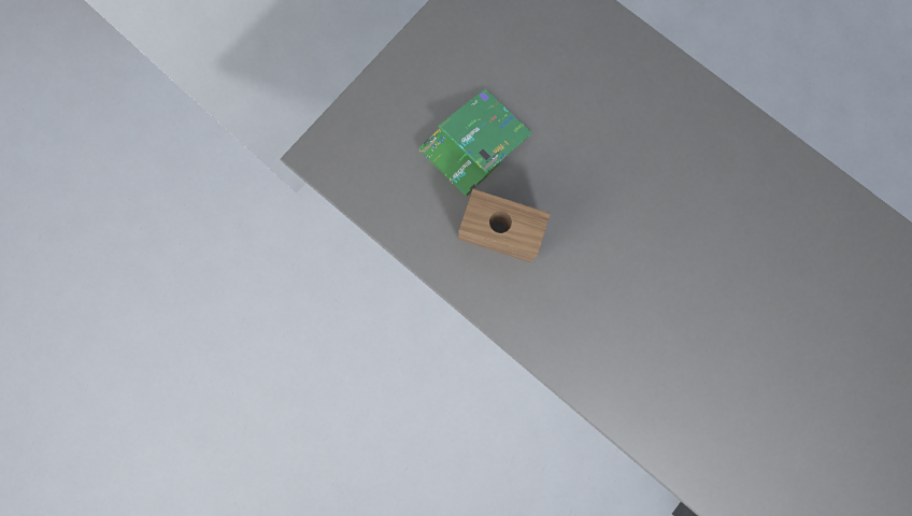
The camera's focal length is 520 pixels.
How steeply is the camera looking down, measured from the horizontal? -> Approx. 81 degrees
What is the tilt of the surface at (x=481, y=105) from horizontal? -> Approx. 14 degrees
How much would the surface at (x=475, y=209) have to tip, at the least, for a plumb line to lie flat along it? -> Approx. 90 degrees
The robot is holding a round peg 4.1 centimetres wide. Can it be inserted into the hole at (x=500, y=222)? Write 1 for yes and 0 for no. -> 0
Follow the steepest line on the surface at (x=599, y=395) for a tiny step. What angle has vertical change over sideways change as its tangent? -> Approx. 0 degrees
